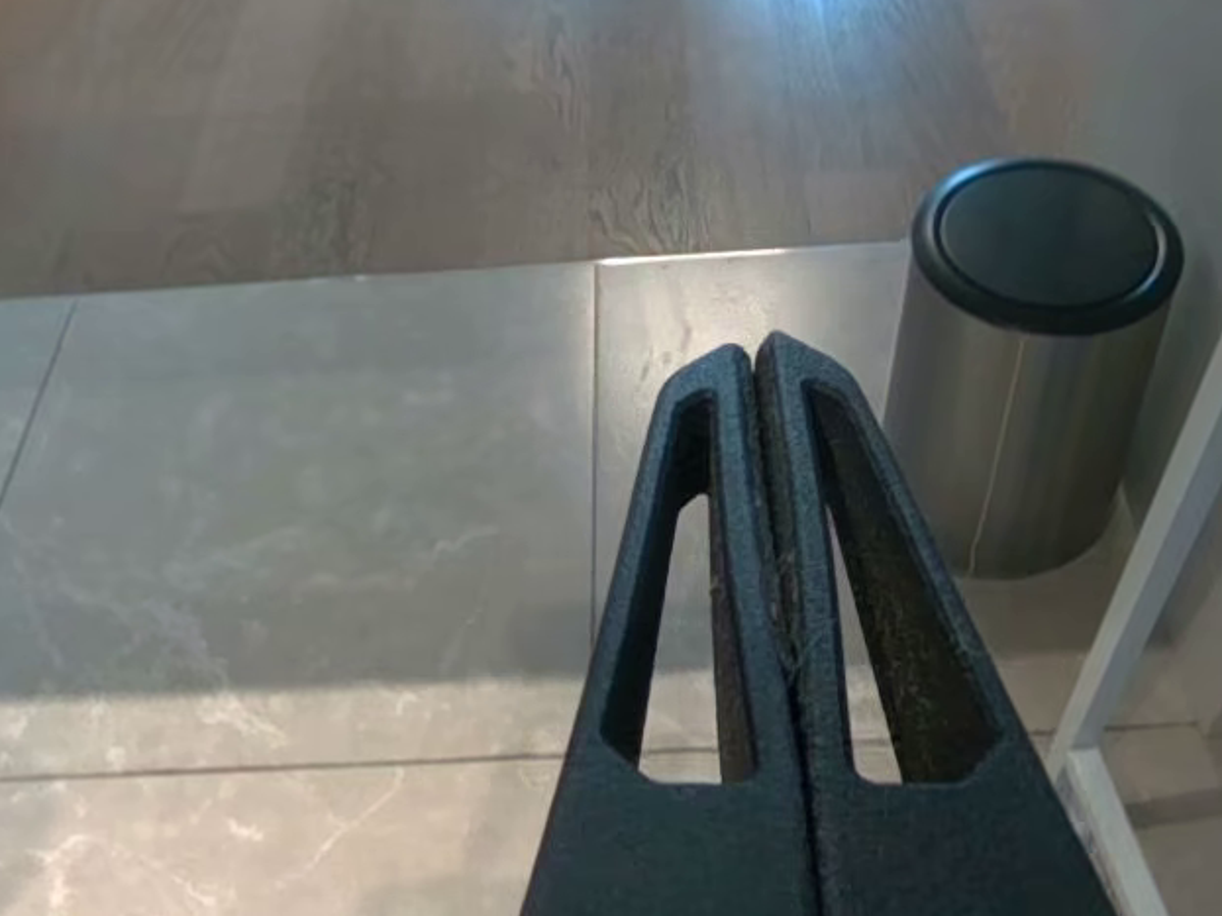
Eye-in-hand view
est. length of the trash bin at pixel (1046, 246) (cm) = 36
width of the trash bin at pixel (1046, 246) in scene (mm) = 195
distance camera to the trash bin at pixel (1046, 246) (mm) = 959
